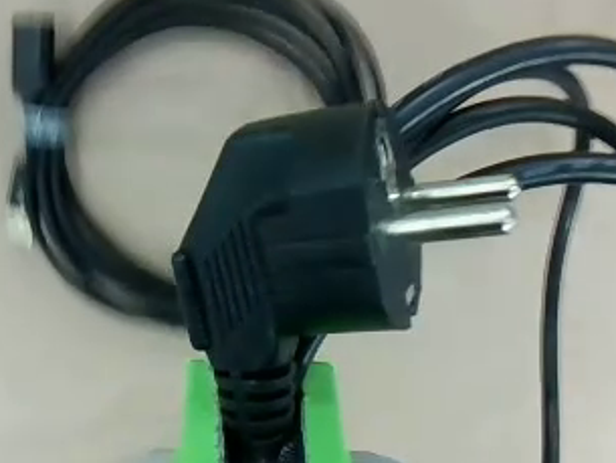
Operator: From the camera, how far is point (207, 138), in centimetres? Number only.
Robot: 31.1
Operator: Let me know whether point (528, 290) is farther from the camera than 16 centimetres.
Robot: Yes.
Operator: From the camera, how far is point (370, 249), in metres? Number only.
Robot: 0.112
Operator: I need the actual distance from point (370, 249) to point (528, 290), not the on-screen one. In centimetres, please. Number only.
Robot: 27.2
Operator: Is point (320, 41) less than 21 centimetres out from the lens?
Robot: No.
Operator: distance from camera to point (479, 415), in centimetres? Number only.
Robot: 37.6
